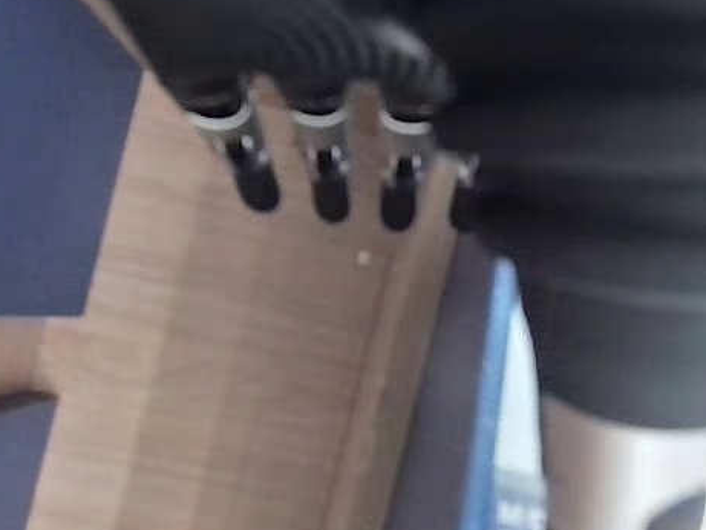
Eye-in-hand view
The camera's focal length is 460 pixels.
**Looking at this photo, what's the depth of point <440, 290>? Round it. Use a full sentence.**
Seen from the camera, point <440, 290> lies at a depth of 0.18 m.

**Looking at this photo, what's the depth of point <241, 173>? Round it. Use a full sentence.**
Seen from the camera, point <241, 173> lies at a depth of 0.15 m.

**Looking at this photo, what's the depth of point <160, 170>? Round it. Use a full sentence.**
Seen from the camera, point <160, 170> lies at a depth of 0.56 m.

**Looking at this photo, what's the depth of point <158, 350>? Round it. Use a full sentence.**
Seen from the camera, point <158, 350> lies at a depth of 0.54 m.

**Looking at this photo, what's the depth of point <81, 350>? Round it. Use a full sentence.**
Seen from the camera, point <81, 350> lies at a depth of 0.54 m.

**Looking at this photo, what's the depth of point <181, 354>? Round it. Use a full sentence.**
Seen from the camera, point <181, 354> lies at a depth of 0.54 m.

